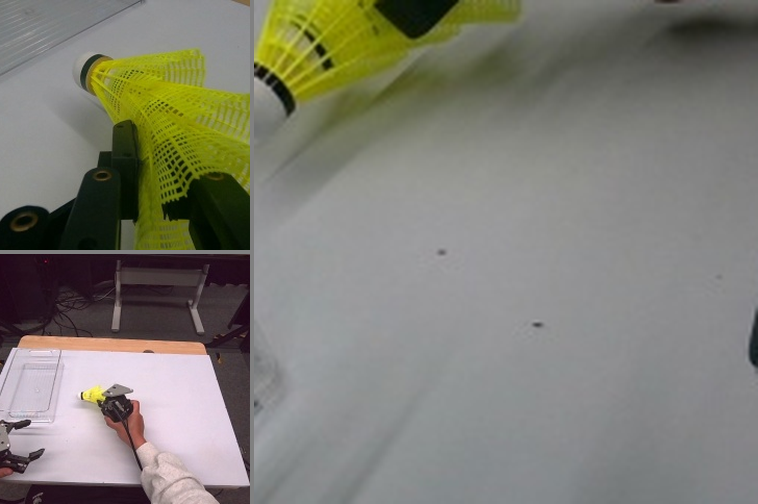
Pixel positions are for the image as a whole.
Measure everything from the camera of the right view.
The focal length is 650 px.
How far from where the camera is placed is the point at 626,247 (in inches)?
8.80

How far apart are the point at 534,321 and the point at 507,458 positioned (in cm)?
4.7

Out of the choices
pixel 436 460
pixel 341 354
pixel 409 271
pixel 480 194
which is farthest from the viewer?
pixel 480 194

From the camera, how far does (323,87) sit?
270mm

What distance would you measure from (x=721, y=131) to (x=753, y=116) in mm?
17

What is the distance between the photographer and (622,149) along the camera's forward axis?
0.263 meters

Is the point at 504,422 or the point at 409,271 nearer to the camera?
the point at 504,422

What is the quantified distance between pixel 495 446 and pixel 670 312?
6.8cm

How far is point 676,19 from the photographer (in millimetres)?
338

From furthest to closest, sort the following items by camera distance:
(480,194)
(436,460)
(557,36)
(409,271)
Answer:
(557,36)
(480,194)
(409,271)
(436,460)

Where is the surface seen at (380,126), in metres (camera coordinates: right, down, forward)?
(-0.059, -0.058, 0.294)

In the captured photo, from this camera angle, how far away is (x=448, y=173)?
0.263 metres

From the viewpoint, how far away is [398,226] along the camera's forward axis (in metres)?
0.241

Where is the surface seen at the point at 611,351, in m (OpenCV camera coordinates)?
(0.030, 0.029, 0.193)

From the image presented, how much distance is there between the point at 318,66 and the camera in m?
0.263

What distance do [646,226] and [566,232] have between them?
0.089 ft

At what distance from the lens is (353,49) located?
0.884 ft

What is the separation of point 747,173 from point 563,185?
0.215 ft

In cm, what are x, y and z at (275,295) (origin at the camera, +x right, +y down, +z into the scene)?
(-8.2, 1.5, 22.1)

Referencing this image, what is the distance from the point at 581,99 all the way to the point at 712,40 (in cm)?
7.5

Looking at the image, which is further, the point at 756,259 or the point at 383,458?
the point at 756,259

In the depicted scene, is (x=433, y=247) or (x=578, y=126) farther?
(x=578, y=126)

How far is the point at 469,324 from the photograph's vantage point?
0.205 m
